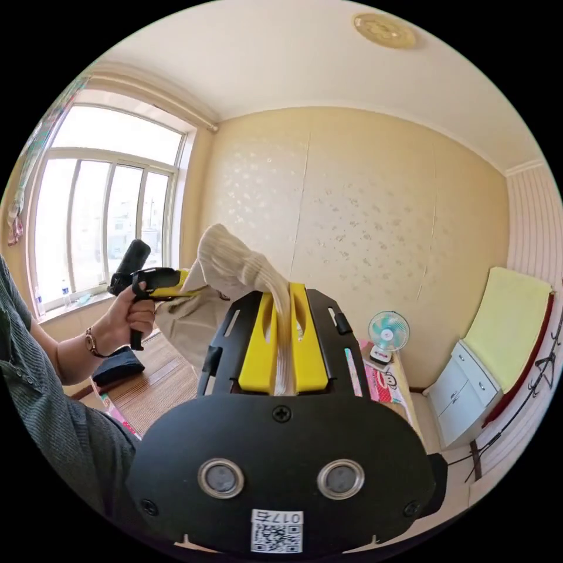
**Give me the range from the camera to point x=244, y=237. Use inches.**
69.5 inches

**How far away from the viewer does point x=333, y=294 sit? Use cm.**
145.0 centimetres

